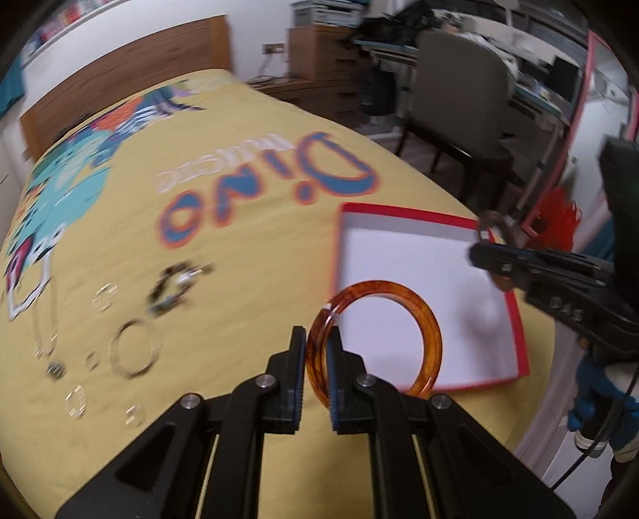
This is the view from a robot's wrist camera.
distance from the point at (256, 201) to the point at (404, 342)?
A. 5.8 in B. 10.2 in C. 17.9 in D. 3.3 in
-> B
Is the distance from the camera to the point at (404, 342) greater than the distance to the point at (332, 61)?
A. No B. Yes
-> A
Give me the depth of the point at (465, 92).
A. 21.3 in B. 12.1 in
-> A
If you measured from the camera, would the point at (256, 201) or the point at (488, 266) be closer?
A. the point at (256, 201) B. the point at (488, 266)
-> B
